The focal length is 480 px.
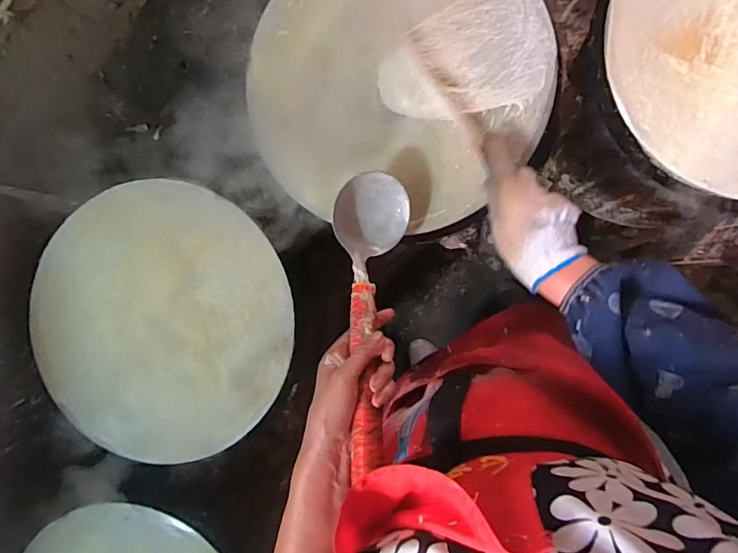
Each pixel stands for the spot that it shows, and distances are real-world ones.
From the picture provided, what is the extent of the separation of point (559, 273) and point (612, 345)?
8.9 centimetres

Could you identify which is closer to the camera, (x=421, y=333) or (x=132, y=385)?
(x=132, y=385)

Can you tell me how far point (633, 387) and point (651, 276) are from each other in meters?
0.105

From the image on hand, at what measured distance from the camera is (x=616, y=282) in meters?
0.444

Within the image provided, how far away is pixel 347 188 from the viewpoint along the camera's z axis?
52.8 centimetres

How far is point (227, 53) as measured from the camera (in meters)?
0.946

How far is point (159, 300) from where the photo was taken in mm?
653

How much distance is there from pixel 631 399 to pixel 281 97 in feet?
1.746

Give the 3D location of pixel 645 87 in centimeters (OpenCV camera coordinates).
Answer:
(31.7, -21.7, 55.0)

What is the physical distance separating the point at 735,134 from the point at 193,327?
688mm

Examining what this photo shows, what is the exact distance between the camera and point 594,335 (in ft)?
1.487

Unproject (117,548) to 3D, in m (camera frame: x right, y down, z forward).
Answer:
(-0.351, 0.380, 0.672)

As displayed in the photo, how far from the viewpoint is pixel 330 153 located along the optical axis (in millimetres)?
612

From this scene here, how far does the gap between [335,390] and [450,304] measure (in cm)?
105.0

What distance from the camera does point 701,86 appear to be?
0.533m

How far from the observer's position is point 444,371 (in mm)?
622

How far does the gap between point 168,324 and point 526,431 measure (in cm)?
46.9

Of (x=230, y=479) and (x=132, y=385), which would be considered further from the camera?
(x=230, y=479)

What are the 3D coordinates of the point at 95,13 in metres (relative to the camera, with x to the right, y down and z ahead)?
(-0.390, -0.376, 0.686)

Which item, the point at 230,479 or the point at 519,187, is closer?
the point at 519,187

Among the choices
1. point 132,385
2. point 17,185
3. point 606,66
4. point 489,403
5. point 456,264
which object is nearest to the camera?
point 489,403

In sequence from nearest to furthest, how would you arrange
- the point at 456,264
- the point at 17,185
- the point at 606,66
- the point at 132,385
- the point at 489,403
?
the point at 489,403, the point at 606,66, the point at 132,385, the point at 17,185, the point at 456,264

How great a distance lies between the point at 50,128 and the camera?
75.1 centimetres
